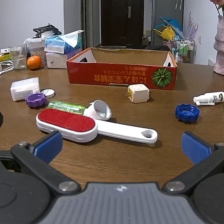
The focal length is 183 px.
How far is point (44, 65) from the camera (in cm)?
75.5
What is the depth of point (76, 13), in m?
3.292
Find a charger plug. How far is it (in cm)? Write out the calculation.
Position in the image: (137, 92)
Edges: (128, 94), (149, 92)
Size in pixels = √((149 - 128)² + (94 - 92)²) = 21 px
Actual size ≈ 5.3 cm
Depth = focal length × actual size / size in pixels = 183 × 5.3 / 21 = 46.2 cm
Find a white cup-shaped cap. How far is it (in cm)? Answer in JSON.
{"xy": [98, 108], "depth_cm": 35.9}
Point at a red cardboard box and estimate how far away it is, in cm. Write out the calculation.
Position in the image: (122, 79)
Edges: (66, 64), (176, 71)
Size in pixels = √((176 - 66)² + (71 - 64)²) = 110 px
Actual size ≈ 32.5 cm
Depth = focal length × actual size / size in pixels = 183 × 32.5 / 110 = 54.1 cm
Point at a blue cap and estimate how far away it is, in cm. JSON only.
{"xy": [187, 112], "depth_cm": 36.9}
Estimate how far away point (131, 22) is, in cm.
473.8
